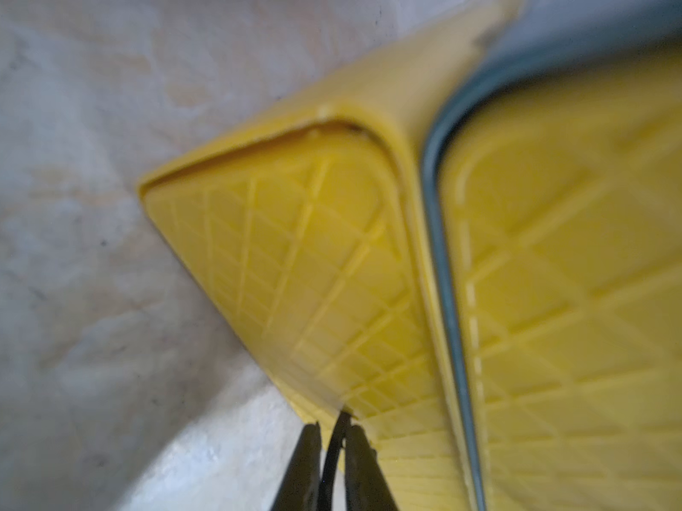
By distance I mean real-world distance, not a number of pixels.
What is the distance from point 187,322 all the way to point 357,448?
0.06m

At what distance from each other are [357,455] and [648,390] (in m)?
0.06

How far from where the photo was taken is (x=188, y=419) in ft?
0.29

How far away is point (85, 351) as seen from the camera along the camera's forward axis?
6.5 cm

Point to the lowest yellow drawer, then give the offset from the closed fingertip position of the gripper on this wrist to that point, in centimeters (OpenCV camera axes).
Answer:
[293, 273], offset (-0.3, -5.1, -3.6)

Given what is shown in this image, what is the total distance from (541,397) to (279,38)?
13.2 cm

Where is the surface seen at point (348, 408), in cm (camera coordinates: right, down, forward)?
(0.2, 4.5, 8.8)

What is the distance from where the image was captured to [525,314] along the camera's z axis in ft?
0.12

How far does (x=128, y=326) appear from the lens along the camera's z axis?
73 mm

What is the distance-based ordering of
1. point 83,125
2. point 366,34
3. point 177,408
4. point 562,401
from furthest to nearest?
1. point 366,34
2. point 177,408
3. point 83,125
4. point 562,401

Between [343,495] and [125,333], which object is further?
[343,495]

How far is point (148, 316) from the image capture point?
0.08 meters

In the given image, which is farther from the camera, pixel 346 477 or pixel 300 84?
pixel 300 84

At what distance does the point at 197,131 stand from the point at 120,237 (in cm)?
3.8

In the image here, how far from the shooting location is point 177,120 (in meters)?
0.08

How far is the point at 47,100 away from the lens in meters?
0.06

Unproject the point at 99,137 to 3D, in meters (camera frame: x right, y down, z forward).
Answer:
(-0.059, -0.027, 0.067)

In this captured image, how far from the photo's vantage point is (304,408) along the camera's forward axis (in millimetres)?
116
